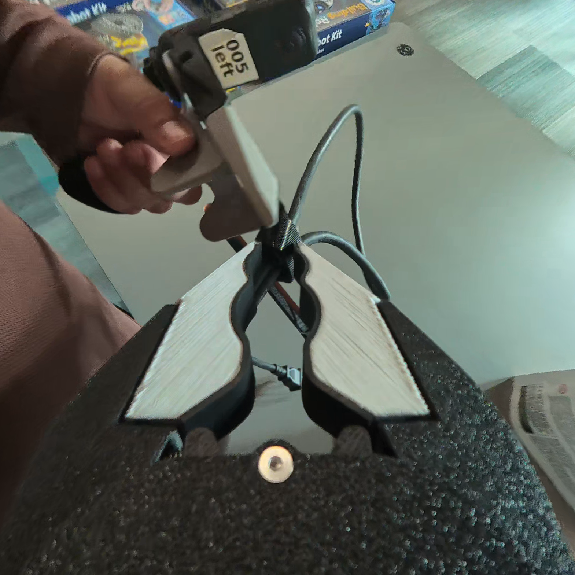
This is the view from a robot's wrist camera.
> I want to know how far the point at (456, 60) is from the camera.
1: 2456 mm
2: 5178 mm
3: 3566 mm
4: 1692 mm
4
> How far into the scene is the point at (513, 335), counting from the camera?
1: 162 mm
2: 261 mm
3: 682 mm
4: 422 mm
4
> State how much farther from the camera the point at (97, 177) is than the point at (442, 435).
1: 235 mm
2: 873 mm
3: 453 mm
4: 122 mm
4
